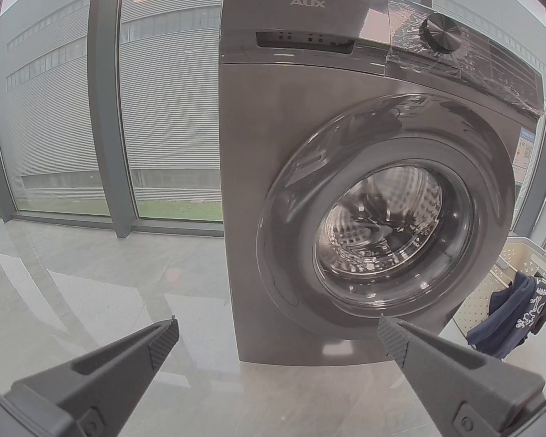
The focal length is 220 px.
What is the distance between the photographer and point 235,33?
21.0 cm

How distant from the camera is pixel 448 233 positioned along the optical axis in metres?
0.36

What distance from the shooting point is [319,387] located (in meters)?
0.51

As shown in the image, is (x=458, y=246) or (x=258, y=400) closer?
(x=458, y=246)

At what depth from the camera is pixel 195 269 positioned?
93.9 cm

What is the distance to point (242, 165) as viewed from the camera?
29.9 cm

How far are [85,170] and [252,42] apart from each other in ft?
4.63

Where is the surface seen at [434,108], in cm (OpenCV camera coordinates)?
(22.9, -15.5, 24.0)

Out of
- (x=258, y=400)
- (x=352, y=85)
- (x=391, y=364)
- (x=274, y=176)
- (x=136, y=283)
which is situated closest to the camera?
(x=352, y=85)

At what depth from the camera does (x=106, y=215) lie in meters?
1.21

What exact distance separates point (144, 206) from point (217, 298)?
782 millimetres

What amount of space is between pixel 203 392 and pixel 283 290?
1.406ft

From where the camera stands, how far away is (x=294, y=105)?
0.838 feet

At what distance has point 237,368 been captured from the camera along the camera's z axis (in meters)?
0.56

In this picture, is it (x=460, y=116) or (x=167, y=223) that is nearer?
(x=460, y=116)

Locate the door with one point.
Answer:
[391,232]

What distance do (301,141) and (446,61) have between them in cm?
23.8

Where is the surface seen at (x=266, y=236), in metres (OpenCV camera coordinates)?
(-0.010, 0.025, 0.310)
